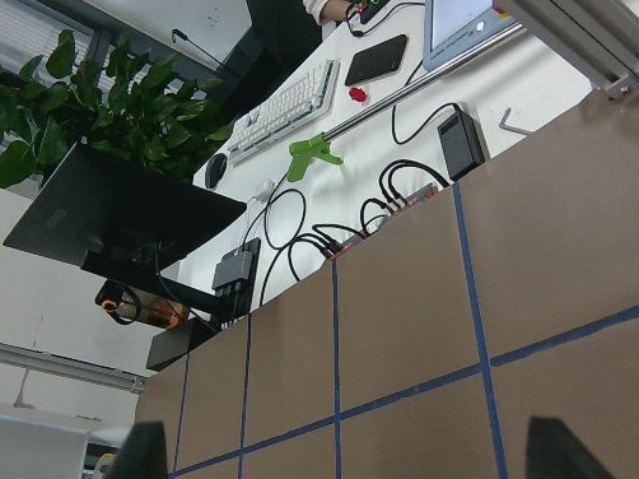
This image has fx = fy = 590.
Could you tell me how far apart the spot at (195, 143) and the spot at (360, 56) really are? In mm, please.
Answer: approx. 1800 millimeters
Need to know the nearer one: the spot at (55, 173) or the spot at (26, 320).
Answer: the spot at (55, 173)
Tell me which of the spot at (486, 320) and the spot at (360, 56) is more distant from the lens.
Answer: the spot at (360, 56)
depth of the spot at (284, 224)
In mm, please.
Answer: approx. 1204 millimeters
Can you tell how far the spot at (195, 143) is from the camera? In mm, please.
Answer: approx. 2821 millimeters
